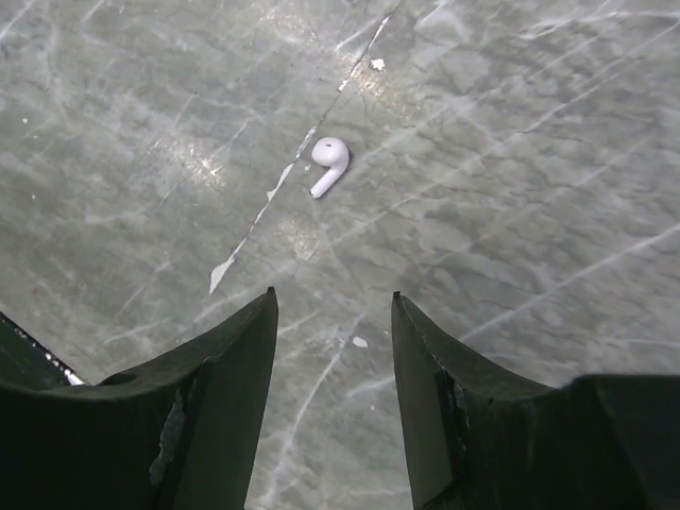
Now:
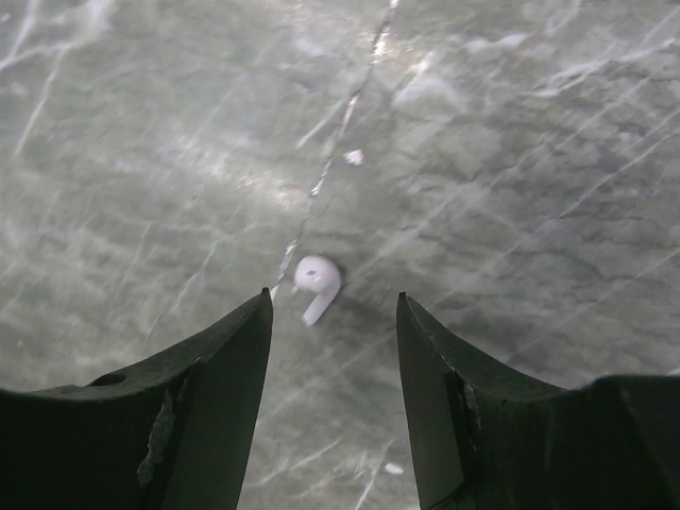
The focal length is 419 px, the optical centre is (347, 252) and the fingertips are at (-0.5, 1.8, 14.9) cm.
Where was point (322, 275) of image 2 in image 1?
[336, 150]
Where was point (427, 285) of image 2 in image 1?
[416, 175]
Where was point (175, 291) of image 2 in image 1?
[201, 160]
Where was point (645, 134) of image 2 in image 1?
[590, 77]
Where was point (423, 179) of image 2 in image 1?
[427, 88]
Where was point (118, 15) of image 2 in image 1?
out of view
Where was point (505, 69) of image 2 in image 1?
[501, 14]
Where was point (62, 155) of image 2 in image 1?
[127, 27]
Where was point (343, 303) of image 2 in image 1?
[345, 184]
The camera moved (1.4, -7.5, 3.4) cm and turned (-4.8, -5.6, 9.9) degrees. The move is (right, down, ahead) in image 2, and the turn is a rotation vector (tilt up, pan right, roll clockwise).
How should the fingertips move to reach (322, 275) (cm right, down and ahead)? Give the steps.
Match in image 1: (336, 150)
Lens distortion: small
With the camera's turn undone = (336, 150) rotated by (4.8, 5.6, -9.9) degrees = (356, 112)
Shift in y = 112 - 275 = -163 px
Pixels from centre = 112 - 252 = -140 px
Depth = (focal length * move down - pixels from centre * move ahead) / shift = (419 * (-7.5) - (-140) * 3.4) / (-163) = (-3142.5 - (-476)) / (-163) = -2666.5 / (-163) = 16.4 cm
Right of the camera = (x - centre x) * depth / focal length = (322 - 347) * 16.4 / 419 = -1.0 cm
Down from the camera = (y - centre y) * depth / focal length = (275 - 252) * 16.4 / 419 = 0.9 cm
From the fingertips = (right, down, depth) - fingertips = (-1.0, 0.9, 16.4) - (-0.5, 1.8, 14.9) = (-0.5, -0.9, 1.5) cm
Is that point where the fingertips would close? no
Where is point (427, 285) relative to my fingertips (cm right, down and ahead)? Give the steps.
Match in image 1: (416, 175)
Lens distortion: small
With the camera's turn undone = (416, 175) rotated by (4.8, 5.6, -9.9) degrees = (442, 121)
Shift in y = 121 - 285 = -164 px
Pixels from centre = 121 - 252 = -131 px
Depth = (focal length * move down - pixels from centre * move ahead) / shift = (419 * (-7.5) - (-131) * 3.4) / (-164) = (-3142.5 - (-445.4)) / (-164) = -2697.1 / (-164) = 16.4 cm
Right of the camera = (x - centre x) * depth / focal length = (427 - 347) * 16.4 / 419 = 3.1 cm
Down from the camera = (y - centre y) * depth / focal length = (285 - 252) * 16.4 / 419 = 1.3 cm
From the fingertips = (right, down, depth) - fingertips = (3.1, 1.3, 16.4) - (-0.5, 1.8, 14.9) = (3.6, -0.5, 1.5) cm
Is that point where the fingertips would close? maybe
